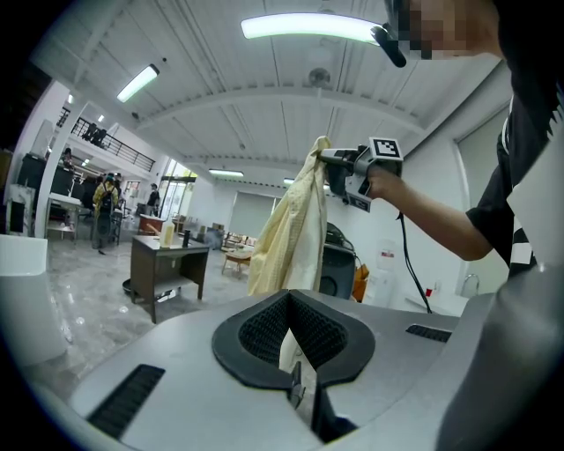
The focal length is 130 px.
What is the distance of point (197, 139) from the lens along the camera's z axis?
2.576 m

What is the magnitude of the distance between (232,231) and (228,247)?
595mm

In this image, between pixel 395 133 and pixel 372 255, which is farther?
pixel 372 255

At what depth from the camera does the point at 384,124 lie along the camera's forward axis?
1.423 meters

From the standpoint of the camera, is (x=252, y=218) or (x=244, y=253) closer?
(x=244, y=253)

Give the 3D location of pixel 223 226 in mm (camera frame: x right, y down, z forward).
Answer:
(-2216, 69, 4382)

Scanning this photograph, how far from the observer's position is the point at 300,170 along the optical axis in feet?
10.417

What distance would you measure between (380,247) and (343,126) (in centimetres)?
199.6

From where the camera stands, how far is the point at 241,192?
4.471 m

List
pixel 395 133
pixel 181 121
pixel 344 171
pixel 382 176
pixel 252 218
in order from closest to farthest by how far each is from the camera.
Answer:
1. pixel 382 176
2. pixel 344 171
3. pixel 395 133
4. pixel 181 121
5. pixel 252 218

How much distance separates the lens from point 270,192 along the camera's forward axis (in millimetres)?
4471

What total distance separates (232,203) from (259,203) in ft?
3.198

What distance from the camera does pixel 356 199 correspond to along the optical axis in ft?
0.870

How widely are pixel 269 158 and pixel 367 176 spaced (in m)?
3.348

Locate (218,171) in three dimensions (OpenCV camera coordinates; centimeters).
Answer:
(-205.3, -161.5, 361.6)

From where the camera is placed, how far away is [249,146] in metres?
2.747

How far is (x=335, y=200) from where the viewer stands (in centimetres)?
447.4

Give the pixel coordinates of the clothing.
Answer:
(290, 237)
